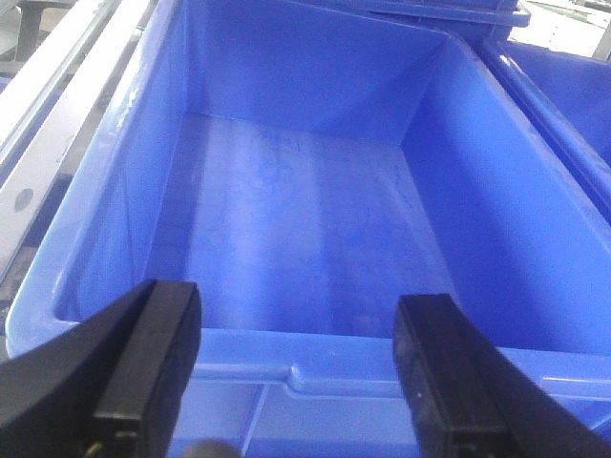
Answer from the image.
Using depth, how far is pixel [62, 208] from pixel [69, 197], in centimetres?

From pixel [62, 208] to pixel [69, 197] it is 1.0 centimetres.

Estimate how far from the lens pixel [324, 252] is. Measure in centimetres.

The camera sees pixel [324, 252] at a depth of 49.6 centimetres.

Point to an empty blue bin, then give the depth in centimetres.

[296, 229], 51.4 centimetres

